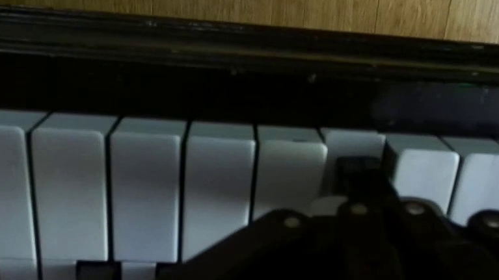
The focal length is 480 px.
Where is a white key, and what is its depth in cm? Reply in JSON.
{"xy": [220, 141], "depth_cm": 15.0}
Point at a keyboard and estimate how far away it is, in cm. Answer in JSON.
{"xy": [44, 191], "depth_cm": 15.1}
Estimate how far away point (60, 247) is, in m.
0.158
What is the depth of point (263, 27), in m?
0.199
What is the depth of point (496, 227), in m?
0.117
